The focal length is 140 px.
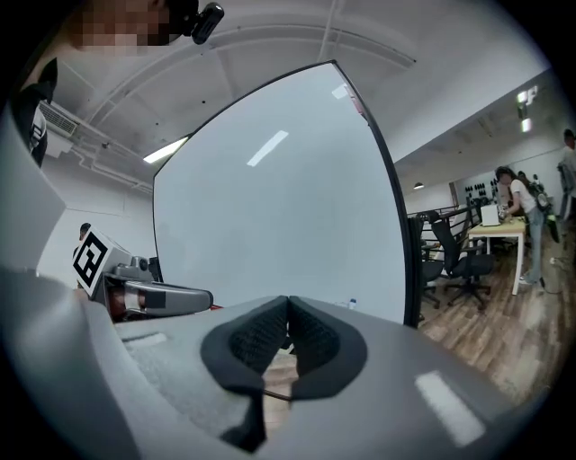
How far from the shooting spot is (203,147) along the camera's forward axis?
46.2 cm

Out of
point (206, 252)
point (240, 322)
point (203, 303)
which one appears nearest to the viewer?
point (240, 322)

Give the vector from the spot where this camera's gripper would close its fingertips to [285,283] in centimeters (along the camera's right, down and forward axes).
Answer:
(-0.2, 9.5, 24.5)

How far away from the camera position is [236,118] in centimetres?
40.0

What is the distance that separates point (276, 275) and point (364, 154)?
14.98 inches

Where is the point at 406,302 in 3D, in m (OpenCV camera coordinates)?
(0.284, 0.179, 0.243)

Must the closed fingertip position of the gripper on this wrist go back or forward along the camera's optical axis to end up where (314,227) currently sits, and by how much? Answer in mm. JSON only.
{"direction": "forward", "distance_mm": 215}

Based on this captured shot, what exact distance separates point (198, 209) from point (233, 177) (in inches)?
8.30

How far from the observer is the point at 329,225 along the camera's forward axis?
1.013 feet

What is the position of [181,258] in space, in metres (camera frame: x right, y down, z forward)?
(-0.511, 0.140, 0.538)

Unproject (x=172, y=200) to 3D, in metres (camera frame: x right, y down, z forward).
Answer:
(-0.592, -0.143, 0.557)

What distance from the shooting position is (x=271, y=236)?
36.3cm

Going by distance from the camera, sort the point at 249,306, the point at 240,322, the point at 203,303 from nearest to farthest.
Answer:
the point at 240,322, the point at 249,306, the point at 203,303

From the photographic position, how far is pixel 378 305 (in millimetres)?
268

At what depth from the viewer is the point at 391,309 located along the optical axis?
0.841ft

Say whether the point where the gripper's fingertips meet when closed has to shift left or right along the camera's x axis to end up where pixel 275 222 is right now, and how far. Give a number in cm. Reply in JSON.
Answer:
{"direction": "left", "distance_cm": 2.8}

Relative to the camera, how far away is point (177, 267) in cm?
55.6

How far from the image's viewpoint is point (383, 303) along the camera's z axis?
264 mm

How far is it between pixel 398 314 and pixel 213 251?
59.2 cm

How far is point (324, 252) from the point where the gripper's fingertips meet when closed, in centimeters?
22.7

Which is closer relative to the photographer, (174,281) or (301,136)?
(301,136)

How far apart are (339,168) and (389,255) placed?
0.232 meters

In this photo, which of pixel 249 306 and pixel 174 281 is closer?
pixel 249 306

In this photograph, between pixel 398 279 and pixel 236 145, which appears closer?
pixel 398 279

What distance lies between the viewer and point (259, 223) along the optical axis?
0.374m

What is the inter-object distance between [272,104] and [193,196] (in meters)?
0.453

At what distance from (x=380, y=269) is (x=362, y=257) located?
0.170ft
